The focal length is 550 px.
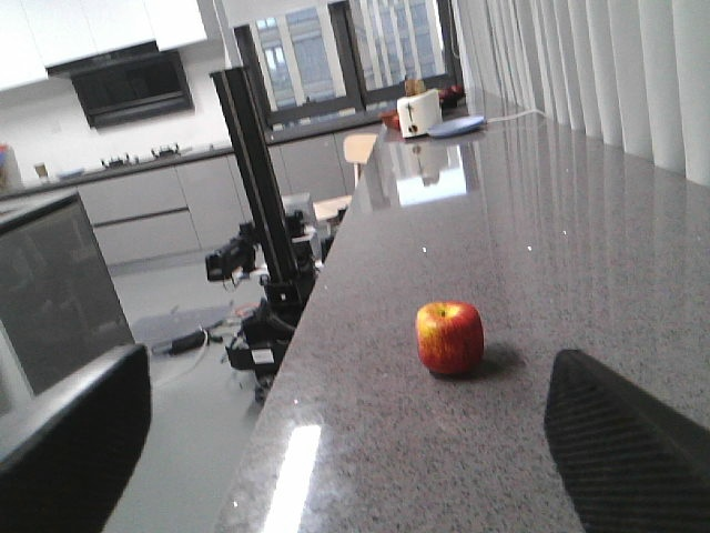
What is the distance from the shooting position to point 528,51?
2.10 meters

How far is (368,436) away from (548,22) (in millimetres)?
1654

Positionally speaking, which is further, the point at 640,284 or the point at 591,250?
the point at 591,250

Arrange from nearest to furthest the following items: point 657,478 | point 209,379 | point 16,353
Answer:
point 657,478 → point 16,353 → point 209,379

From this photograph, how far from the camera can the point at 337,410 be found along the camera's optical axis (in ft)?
1.78

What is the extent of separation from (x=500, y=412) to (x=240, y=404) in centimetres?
189.9

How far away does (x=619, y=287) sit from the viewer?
0.66m

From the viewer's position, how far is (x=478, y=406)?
497mm

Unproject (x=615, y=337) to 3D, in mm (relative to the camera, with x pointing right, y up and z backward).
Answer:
(265, -90, -558)

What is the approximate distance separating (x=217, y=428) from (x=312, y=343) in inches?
62.70

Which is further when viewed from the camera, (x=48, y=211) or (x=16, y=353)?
(x=48, y=211)

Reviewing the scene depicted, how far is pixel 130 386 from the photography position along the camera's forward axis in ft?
0.38

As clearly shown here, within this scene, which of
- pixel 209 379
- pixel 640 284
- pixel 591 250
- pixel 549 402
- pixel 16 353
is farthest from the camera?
pixel 209 379

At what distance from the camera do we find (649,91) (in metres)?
1.08

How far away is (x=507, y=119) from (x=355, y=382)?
5.949 ft

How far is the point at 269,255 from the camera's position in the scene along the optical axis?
2277 mm

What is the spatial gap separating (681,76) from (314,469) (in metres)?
0.88

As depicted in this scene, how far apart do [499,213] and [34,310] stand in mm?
1658

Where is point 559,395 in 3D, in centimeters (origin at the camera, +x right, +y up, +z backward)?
(4.4, -3.1, -11.6)

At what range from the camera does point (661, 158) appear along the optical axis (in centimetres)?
110.7

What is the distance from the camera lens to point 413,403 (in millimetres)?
524

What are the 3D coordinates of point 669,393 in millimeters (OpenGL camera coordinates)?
(263, -121, -459)

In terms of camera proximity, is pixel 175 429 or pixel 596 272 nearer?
pixel 596 272
